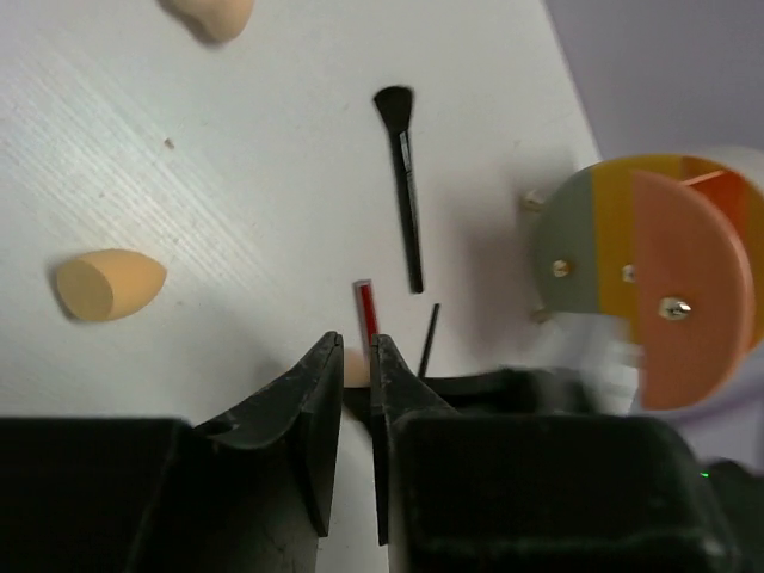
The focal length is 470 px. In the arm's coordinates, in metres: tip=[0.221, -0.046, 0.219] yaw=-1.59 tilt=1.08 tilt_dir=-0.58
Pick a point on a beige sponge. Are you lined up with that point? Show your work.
Beige sponge: at (104, 285)
Where the gripper would land if lowered vertically: (141, 308)
Error right in the image ≈ -0.029 m
Error up in the image ≈ 0.015 m
Image right, in the arm's axes = (cos(yaw), sin(yaw)) = (cos(-1.59), sin(-1.59)) = (-0.019, -1.000)
Image up, in the arm's axes = (-sin(yaw), cos(yaw)) = (1.000, -0.019)
Move = error right × image right + error up × image up = -0.029 × (-0.019, -1.000) + 0.015 × (1.000, -0.019) = (0.016, 0.029) m
Target = tip + move = (0.221, -0.046) + (0.016, 0.029) = (0.237, -0.017) m
Distance to move = √(0.016² + 0.029²) = 0.033 m
Lined up (within 0.02 m)? 0.033 ≥ 0.02, so no
